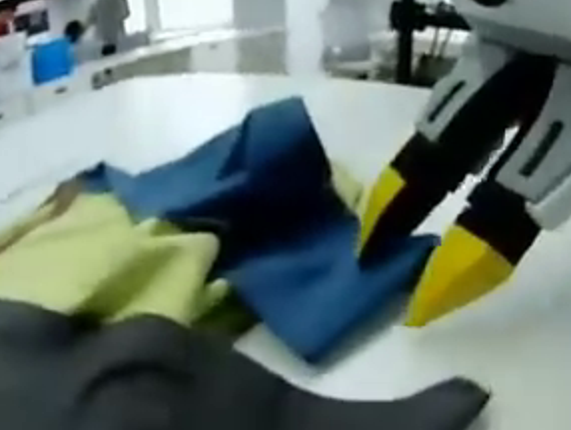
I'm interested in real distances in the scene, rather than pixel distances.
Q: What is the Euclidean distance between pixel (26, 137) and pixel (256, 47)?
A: Roughly 143.7 in
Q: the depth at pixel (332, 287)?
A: Roughly 7.3 in
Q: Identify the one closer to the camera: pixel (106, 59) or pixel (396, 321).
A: Pixel (396, 321)
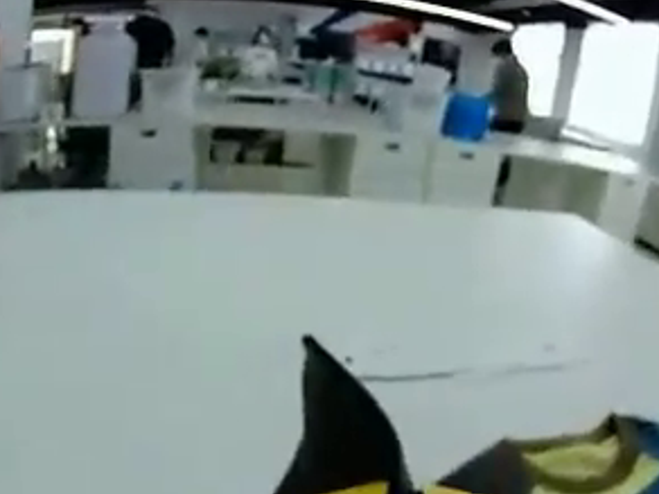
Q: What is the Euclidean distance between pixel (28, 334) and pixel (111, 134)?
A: Roughly 72.6 in
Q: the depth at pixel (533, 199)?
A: Roughly 133.2 in
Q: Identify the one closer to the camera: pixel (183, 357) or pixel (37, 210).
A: Pixel (183, 357)
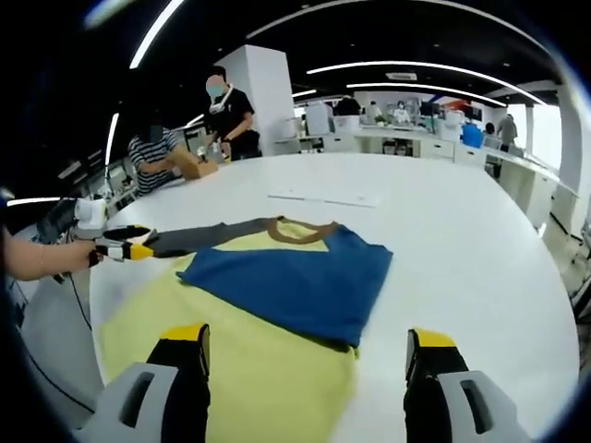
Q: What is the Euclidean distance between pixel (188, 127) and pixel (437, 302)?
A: Roughly 235.5 in
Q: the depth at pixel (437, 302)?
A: Roughly 7.1 in
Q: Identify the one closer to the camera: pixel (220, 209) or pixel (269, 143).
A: Pixel (220, 209)
